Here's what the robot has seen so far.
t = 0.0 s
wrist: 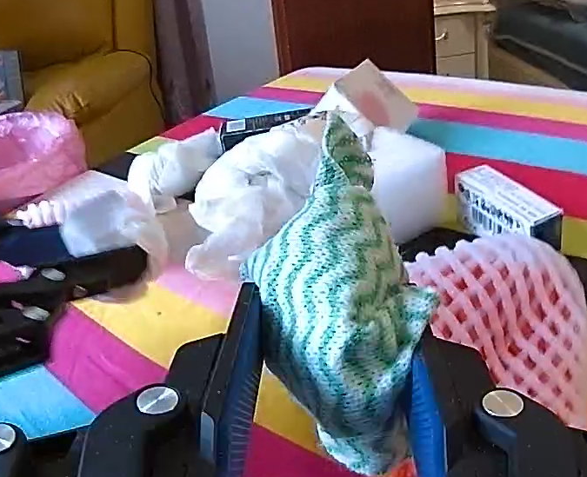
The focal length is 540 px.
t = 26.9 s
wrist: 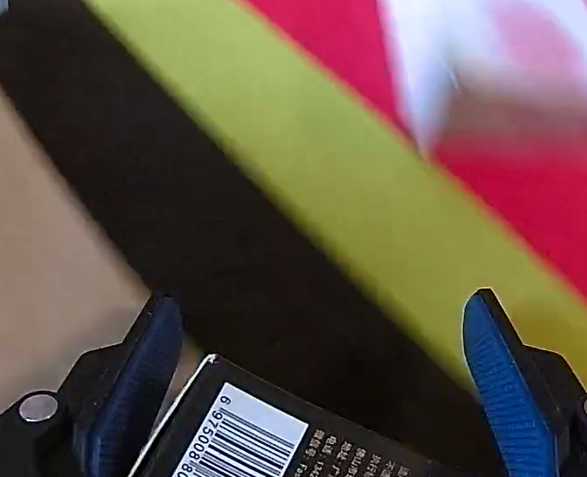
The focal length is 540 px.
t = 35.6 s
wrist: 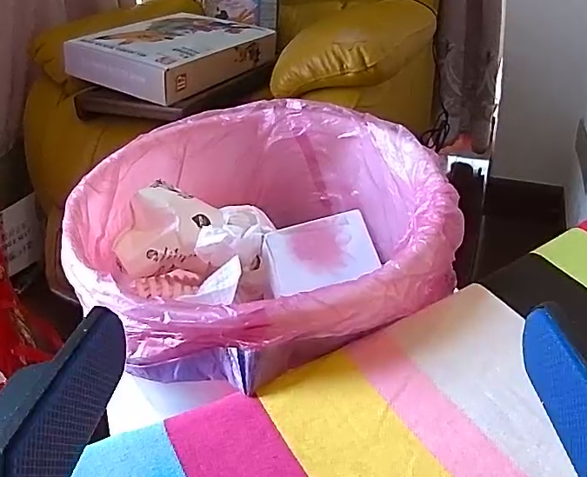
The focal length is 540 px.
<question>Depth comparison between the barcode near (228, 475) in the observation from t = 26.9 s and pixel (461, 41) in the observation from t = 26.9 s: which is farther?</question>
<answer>It would be pixel (461, 41) in the observation from t = 26.9 s.</answer>
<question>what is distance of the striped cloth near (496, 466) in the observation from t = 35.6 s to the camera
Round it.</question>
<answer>19 centimeters from the camera.</answer>
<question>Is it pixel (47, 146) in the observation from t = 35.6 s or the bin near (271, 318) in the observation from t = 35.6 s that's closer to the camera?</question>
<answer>The nearer one is the bin near (271, 318) in the observation from t = 35.6 s.</answer>
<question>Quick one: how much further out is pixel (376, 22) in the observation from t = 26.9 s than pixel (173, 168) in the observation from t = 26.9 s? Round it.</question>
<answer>4 centimeters behind.</answer>
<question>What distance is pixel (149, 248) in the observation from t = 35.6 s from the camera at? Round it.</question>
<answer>Somewhere near 36 centimeters.</answer>
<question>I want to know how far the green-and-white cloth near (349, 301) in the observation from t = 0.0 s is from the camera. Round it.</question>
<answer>10 centimeters or so.</answer>
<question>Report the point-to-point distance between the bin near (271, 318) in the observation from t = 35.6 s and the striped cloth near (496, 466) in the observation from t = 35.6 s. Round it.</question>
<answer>Somewhere around 11 centimeters.</answer>
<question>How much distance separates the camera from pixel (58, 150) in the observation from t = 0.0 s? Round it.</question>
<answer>I'd say 49 centimeters.</answer>
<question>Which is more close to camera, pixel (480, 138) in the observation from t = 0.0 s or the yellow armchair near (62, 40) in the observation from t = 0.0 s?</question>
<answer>That would be pixel (480, 138) in the observation from t = 0.0 s.</answer>
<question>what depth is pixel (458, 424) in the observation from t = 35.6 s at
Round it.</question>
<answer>About 21 centimeters.</answer>
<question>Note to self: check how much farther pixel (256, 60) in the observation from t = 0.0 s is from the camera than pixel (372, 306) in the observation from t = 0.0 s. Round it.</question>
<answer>That's about 159 centimeters.</answer>
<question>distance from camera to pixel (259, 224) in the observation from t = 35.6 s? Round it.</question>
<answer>Approximately 39 centimeters.</answer>
